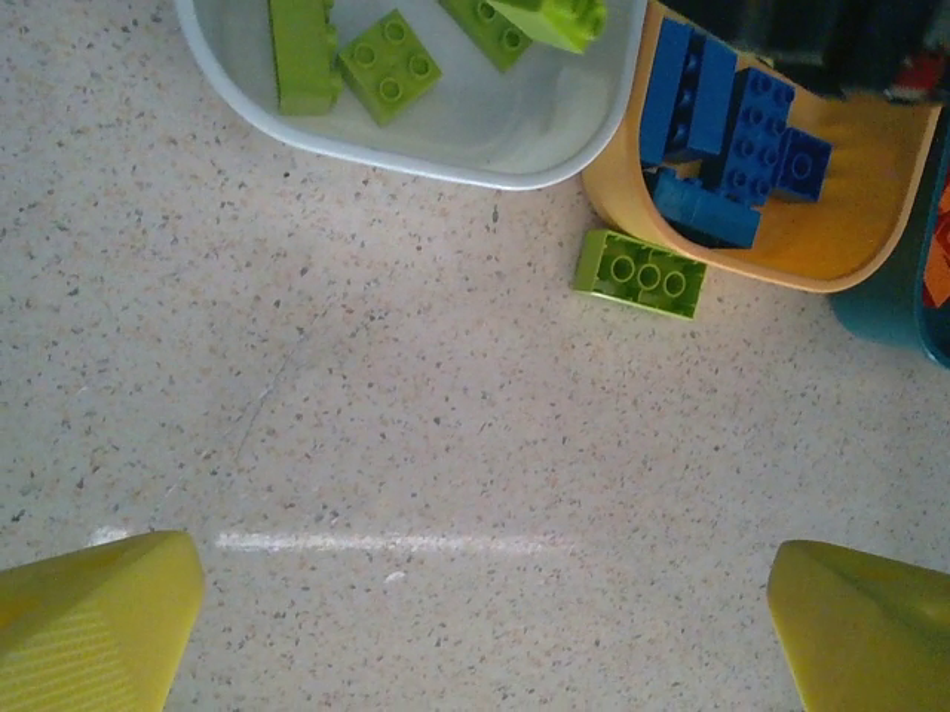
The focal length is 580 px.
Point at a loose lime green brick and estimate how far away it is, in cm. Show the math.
Position in the image: (640, 273)
Edges: (578, 256), (699, 289)
Apparent size = √((699 - 578)² + (289 - 256)²) = 125 px
Physical size ≈ 6.8 cm
Distance from the camera = focal length × physical size / apparent size = 580 × 6.8 / 125 = 31.6 cm
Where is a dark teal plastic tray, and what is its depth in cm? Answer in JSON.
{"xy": [891, 319], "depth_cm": 30.9}
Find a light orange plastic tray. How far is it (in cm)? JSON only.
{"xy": [831, 252], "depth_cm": 29.7}
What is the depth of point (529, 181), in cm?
21.8
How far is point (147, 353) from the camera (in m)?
0.25
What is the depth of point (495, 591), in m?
0.32
